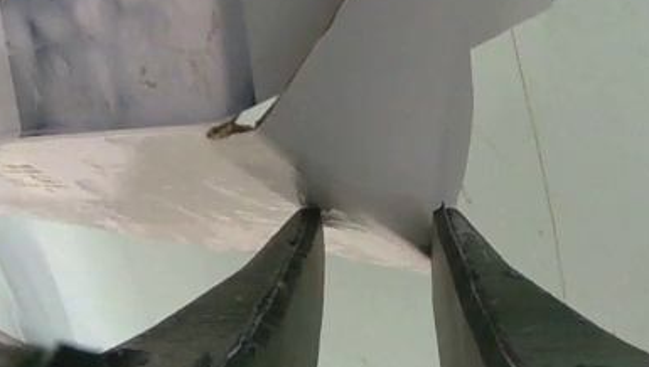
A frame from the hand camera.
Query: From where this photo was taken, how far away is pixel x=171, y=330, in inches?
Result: It's roughly 3 inches from the lens.
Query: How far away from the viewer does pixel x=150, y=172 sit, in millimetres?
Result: Estimated at 157 millimetres.
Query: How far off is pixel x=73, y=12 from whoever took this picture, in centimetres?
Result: 15 centimetres.
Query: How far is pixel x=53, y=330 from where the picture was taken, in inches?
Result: Somewhere near 22 inches.
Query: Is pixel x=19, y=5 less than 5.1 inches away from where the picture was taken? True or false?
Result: false
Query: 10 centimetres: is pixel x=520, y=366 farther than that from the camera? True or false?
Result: false
